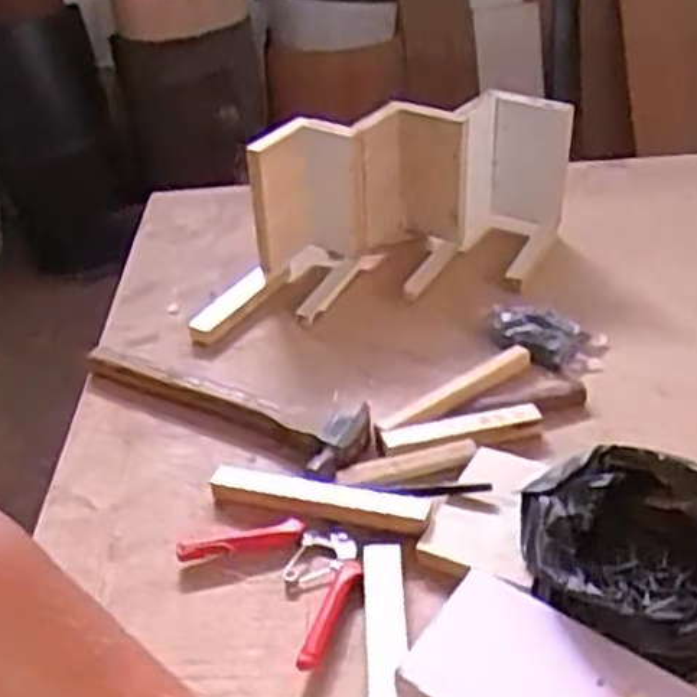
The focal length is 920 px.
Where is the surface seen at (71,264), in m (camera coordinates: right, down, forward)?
(-0.677, -0.205, 2.286)

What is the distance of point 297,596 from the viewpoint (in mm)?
685

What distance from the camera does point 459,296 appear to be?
980mm

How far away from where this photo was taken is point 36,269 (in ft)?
7.512

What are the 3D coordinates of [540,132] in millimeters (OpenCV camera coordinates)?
(208, -234, 995)

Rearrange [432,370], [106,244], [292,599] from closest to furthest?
[292,599] < [432,370] < [106,244]

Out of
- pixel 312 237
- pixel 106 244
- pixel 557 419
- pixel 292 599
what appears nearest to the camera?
pixel 292 599

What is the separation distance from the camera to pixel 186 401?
860mm

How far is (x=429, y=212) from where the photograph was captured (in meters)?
1.027

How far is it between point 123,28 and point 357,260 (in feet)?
4.844

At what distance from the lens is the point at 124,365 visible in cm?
89.2

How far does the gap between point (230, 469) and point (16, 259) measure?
5.566 ft

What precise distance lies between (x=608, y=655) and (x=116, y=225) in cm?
186.2

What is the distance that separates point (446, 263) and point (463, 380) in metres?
0.224

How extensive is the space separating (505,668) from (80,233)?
1.908 metres

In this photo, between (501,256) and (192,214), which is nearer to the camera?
(501,256)

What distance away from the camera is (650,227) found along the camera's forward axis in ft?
3.258

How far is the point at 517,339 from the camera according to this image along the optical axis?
87.3 centimetres

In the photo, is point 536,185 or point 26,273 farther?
point 26,273

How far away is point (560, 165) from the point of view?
1.023m

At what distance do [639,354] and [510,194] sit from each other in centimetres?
28.9

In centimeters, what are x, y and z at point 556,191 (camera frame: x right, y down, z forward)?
(23.9, -18.1, 105.6)

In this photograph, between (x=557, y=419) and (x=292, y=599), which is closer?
(x=292, y=599)
